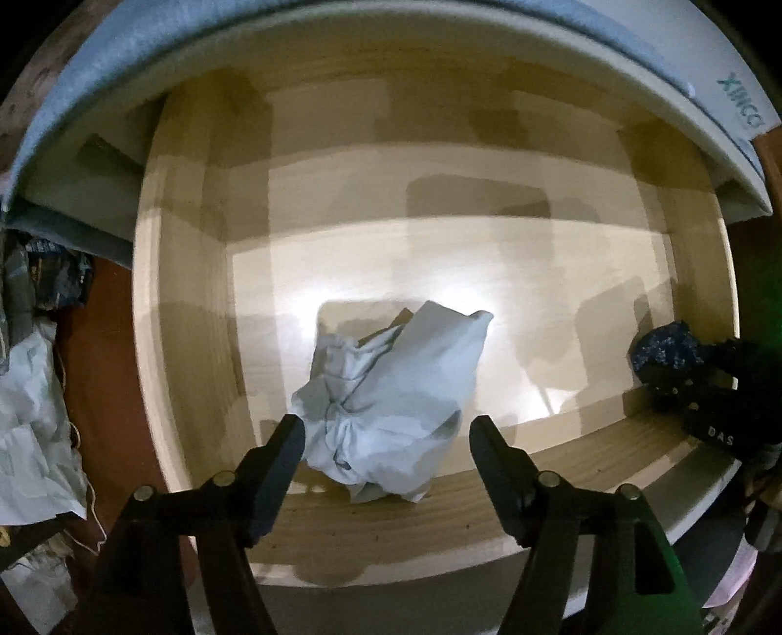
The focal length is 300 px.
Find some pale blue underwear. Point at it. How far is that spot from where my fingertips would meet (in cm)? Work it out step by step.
Where the fingertips would meet: pixel (386, 414), depth: about 13.1 cm
Pale blue underwear: pixel (391, 396), depth: about 14.7 cm
Forward = object depth - fingertip depth = 14.7 - 13.1 = 1.6 cm
Right of the fingertips: about 0.3 cm
Down from the fingertips: about -0.5 cm
Distance = sqrt(forward^2 + right^2 + down^2) = sqrt(1.6^2 + 0.3^2 + (-0.5)^2) = 1.7 cm
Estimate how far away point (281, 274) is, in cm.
17.8
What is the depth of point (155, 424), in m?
0.092
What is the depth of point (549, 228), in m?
0.191
